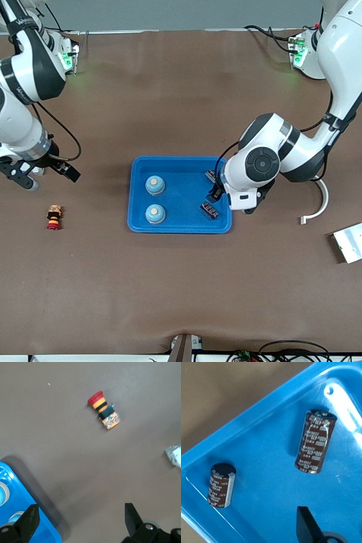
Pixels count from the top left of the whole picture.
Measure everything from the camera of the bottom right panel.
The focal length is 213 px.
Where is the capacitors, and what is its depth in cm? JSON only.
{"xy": [221, 485], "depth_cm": 23.6}
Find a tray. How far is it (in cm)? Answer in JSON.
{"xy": [261, 451], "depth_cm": 24.7}
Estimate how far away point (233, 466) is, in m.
0.260
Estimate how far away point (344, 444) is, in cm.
23.2
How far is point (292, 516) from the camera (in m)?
0.280
